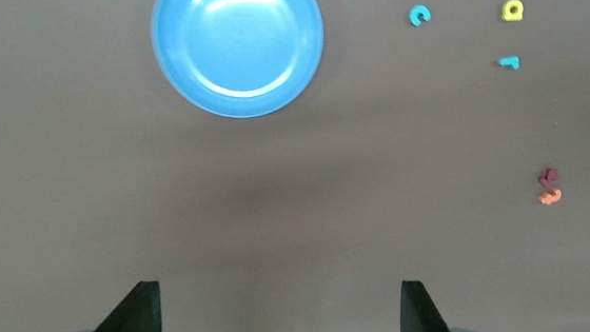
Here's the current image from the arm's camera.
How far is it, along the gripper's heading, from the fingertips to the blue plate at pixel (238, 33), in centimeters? 35 cm
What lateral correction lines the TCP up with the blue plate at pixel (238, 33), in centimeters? 7 cm to the left
